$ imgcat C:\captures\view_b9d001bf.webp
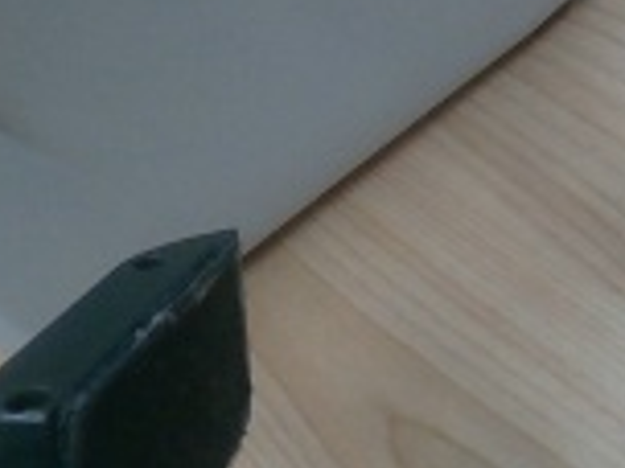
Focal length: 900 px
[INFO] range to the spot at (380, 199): 19.4 cm
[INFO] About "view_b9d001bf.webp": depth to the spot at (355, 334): 17.5 cm
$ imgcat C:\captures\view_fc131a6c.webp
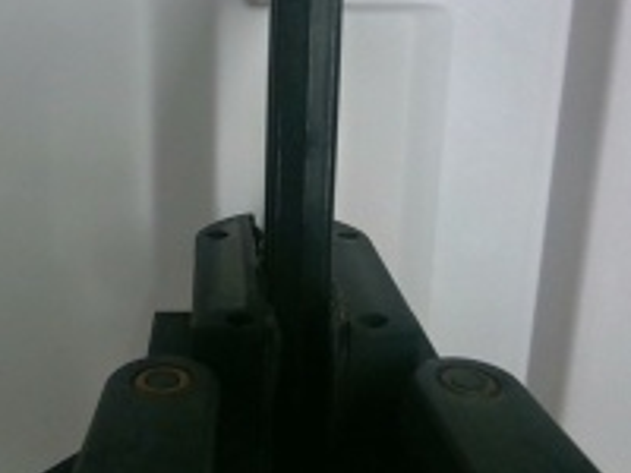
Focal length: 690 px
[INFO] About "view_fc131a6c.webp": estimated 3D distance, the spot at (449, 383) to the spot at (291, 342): 2.0 cm
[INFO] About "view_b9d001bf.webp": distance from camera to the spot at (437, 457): 15.2 cm
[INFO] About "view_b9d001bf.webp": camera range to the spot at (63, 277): 17.0 cm
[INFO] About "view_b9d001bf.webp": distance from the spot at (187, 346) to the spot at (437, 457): 7.9 cm
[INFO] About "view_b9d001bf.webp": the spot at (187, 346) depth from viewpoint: 8.6 cm
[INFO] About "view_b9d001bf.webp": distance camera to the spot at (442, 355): 16.4 cm
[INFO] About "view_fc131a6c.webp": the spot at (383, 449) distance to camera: 8.2 cm
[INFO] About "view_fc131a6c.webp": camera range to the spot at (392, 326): 8.3 cm
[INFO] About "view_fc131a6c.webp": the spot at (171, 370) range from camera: 7.5 cm
